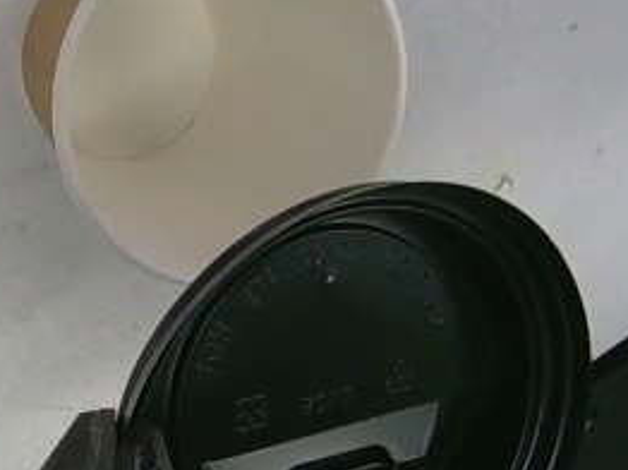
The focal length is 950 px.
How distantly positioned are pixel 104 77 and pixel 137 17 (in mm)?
21

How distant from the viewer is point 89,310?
31.4 cm

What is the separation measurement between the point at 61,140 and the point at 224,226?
6.2cm

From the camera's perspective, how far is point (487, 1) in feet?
1.175

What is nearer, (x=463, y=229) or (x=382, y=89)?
(x=463, y=229)

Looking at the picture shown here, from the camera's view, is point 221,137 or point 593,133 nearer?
point 221,137

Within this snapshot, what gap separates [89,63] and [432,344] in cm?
16.3

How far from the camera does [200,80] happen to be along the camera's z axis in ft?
1.013

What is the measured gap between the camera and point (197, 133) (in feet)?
1.008

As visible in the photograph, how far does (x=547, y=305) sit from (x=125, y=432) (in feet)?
0.271

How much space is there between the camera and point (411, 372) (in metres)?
0.175

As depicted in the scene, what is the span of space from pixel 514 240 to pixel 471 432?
4.0 centimetres

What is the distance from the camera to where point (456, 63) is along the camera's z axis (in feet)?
1.180

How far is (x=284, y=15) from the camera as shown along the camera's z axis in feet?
0.880

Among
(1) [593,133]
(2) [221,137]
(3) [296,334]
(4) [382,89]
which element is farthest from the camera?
(1) [593,133]

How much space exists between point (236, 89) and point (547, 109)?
142 millimetres

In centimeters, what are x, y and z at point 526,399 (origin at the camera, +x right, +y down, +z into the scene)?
(3.9, 3.1, 18.1)

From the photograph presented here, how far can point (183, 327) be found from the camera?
0.143 m

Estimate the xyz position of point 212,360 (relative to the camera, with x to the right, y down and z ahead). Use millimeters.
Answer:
(-17, 20, 152)

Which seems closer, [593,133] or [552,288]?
[552,288]

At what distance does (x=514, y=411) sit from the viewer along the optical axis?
182 mm

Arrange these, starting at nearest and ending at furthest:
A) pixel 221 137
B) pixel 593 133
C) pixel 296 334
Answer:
pixel 296 334
pixel 221 137
pixel 593 133

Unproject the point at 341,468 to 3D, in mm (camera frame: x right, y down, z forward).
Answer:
(5, 42, 170)
